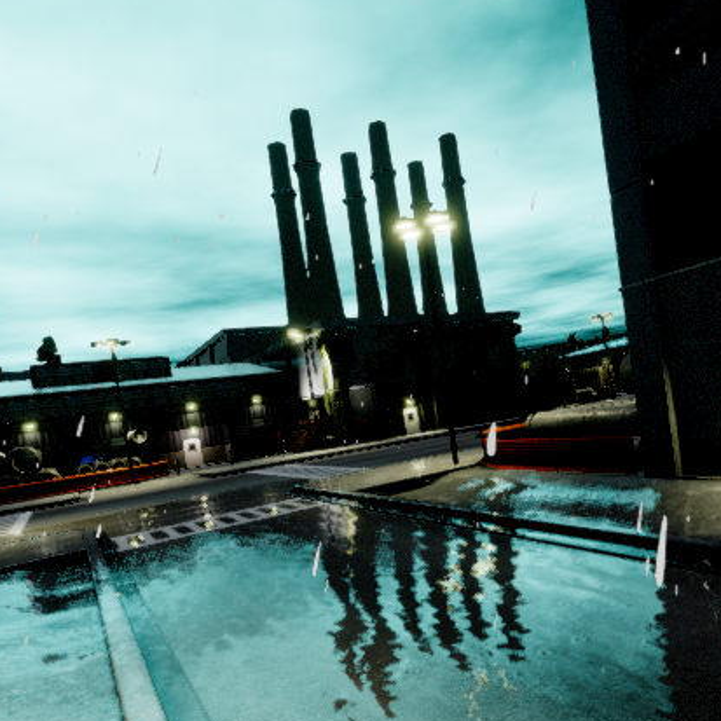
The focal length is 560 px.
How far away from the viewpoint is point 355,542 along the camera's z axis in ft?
40.9

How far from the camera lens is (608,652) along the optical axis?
18.0 feet

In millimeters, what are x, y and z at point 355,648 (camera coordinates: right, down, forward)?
(-54, 3667, 6667)

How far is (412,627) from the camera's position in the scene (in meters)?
7.02

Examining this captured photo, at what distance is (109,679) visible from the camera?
734cm

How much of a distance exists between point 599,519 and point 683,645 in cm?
677

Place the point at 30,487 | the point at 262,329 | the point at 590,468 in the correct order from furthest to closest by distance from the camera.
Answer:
the point at 262,329
the point at 30,487
the point at 590,468

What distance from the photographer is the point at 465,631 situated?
6638mm

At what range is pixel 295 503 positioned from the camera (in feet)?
65.2

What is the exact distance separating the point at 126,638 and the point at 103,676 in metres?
0.55

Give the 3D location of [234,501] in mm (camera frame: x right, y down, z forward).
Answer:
(-5102, 6026, 22965)

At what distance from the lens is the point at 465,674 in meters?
5.54

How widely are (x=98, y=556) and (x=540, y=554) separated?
10.9 meters

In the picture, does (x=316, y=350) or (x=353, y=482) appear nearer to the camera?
(x=353, y=482)

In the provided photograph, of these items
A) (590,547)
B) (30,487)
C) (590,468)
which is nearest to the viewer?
(590,547)

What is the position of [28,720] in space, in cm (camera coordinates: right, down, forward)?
(-380, 419, 630)

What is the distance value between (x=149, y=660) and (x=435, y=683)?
4.02 m

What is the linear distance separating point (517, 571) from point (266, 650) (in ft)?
13.5

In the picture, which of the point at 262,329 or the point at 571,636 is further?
the point at 262,329

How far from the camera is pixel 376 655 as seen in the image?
6367mm

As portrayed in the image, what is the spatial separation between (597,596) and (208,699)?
5.08 m

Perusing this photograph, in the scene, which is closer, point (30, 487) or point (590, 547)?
point (590, 547)

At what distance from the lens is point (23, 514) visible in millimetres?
31248
